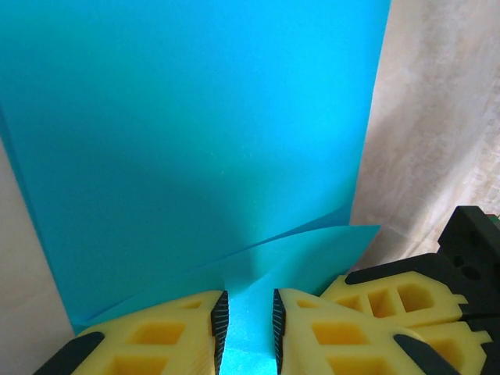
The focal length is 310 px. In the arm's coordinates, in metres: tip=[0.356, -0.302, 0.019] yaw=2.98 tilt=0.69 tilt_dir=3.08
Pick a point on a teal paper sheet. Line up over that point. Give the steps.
Teal paper sheet: at (181, 134)
Going straight down, the gripper lands at: (238, 294)
Offset right in the picture: about -0.016 m
Offset up in the picture: about 0.053 m
Picture right, in the arm's axes = (cos(yaw), sin(yaw)) = (cos(2.98), sin(2.98)) = (-0.987, 0.161)
Picture up, in the arm's axes = (-sin(yaw), cos(yaw)) = (-0.161, -0.987)
Move = offset right * picture right + offset up * picture up = -0.016 * (-0.987, 0.161) + 0.053 * (-0.161, -0.987) = (0.007, -0.055) m
Goal = tip + move = (0.356, -0.302) + (0.007, -0.055) = (0.363, -0.357) m
Distance to move = sqrt(0.007^2 + (-0.055)^2) = 0.055 m
Already lined up (within 0.02 m)? 0.055 >= 0.02, so no
